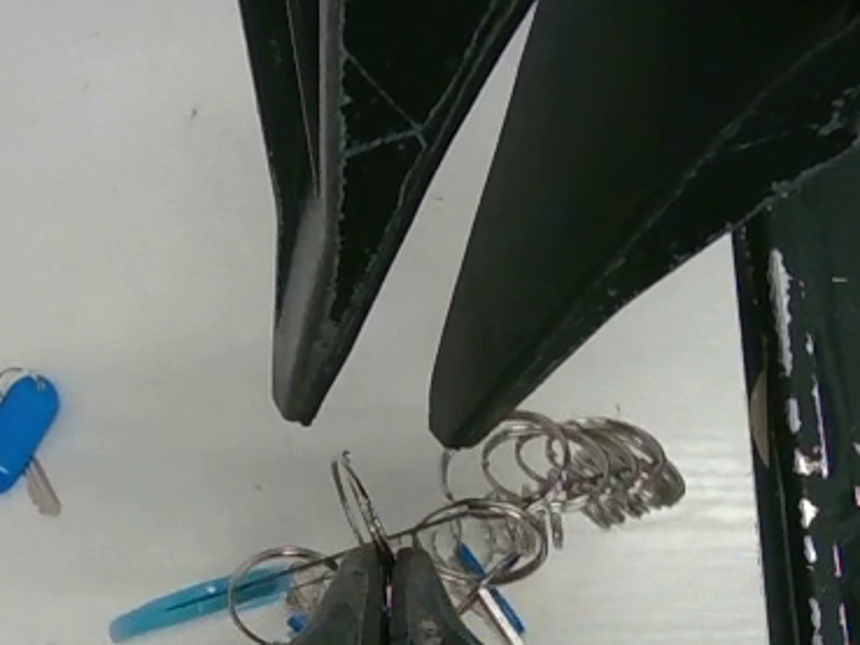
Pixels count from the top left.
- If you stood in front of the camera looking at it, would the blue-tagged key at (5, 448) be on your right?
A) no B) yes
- B
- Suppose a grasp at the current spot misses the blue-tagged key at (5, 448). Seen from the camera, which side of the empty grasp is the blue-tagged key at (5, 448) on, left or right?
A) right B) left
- B
